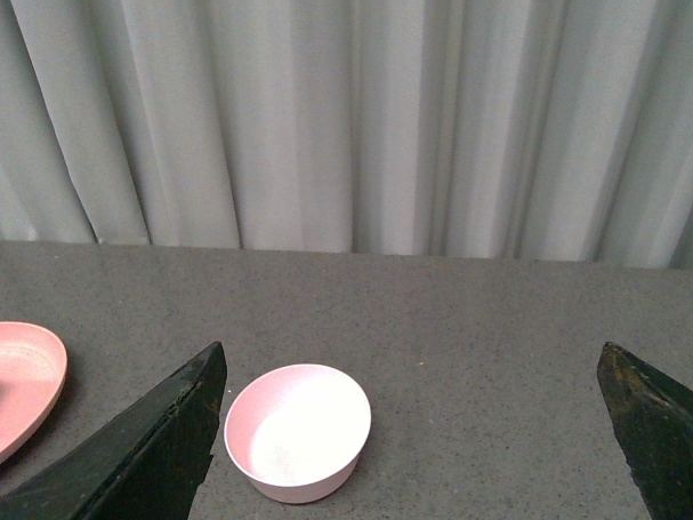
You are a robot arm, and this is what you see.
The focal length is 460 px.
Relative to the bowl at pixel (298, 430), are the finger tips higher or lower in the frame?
Higher.
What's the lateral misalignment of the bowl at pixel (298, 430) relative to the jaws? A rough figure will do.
7 centimetres left.
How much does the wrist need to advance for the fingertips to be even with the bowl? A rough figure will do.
21 centimetres.
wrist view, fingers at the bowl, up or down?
Down.
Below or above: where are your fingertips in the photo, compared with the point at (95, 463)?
Above.
